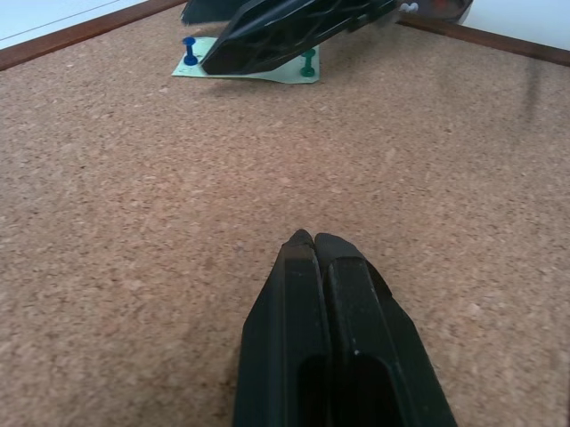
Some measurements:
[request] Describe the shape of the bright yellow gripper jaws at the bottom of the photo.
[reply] The jaws are black, not yellow; they taper to narrow tips
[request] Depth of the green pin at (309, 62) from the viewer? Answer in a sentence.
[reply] Along the camera's viewing axis, the green pin at (309, 62) is 184 millimeters out.
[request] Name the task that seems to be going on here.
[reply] Pinning or unpinning a note on a board
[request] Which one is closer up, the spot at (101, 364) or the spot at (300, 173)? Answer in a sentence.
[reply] Weighing the spot at (101, 364) against the spot at (300, 173) for camera distance, the nearer is the spot at (101, 364).
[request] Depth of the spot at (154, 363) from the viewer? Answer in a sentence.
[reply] Seen from the camera, the spot at (154, 363) lies at a depth of 86 millimeters.
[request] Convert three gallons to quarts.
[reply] Three gallons is equal to 12 quarts.
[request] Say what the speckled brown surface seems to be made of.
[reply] The speckled brown surface seems to be made of cork.
